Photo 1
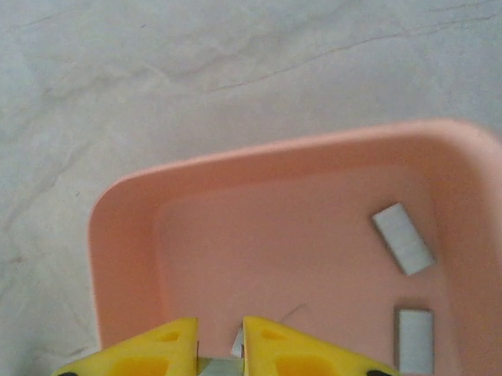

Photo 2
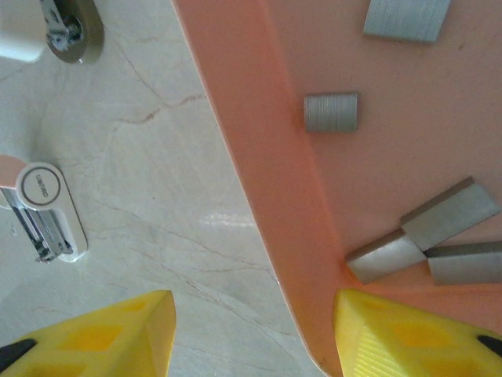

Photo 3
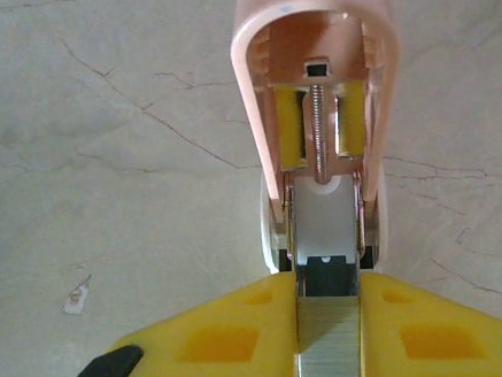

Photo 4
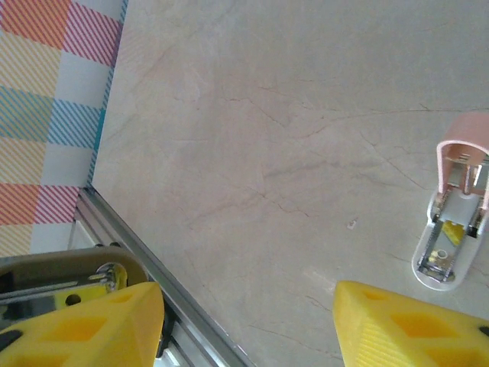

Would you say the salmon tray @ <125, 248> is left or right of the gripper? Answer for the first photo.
Left.
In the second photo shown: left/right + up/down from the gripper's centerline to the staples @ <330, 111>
0.027 metres right, 0.050 metres up.
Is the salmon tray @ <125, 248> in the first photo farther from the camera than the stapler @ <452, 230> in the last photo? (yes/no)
No.
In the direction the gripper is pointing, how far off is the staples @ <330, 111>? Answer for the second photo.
0.040 metres.
